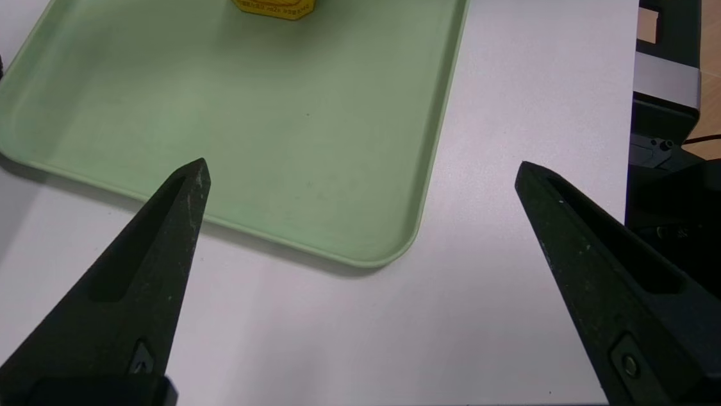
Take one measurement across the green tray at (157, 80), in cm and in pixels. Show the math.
Actual span ≈ 27.4 cm
Edges: (35, 27), (442, 116)
Span in the image = √((442 − 35)² + (116 − 27)²) = 417 px
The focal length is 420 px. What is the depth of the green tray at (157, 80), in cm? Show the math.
Depth = focal length × actual span / span in the image = 420 × 27.4 / 417 = 27.6 cm
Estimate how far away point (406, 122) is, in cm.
28.1
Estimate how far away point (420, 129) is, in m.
0.280
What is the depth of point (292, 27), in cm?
29.3
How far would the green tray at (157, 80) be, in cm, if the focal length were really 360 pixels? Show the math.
Depth = focal length × actual span / span in the image = 360 × 27.4 / 417 = 23.7 cm
